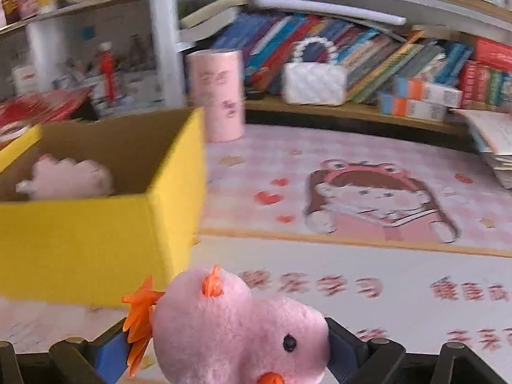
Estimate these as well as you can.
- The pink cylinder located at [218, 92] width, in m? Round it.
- 0.09 m, roughly.
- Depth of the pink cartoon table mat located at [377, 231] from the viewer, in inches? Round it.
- Its depth is about 15 in.
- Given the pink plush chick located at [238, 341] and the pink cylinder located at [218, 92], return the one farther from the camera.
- Looks like the pink cylinder.
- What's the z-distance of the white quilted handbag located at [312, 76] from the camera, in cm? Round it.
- Maybe 60 cm.
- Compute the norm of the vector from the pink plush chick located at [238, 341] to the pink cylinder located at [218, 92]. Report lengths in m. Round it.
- About 0.52 m.
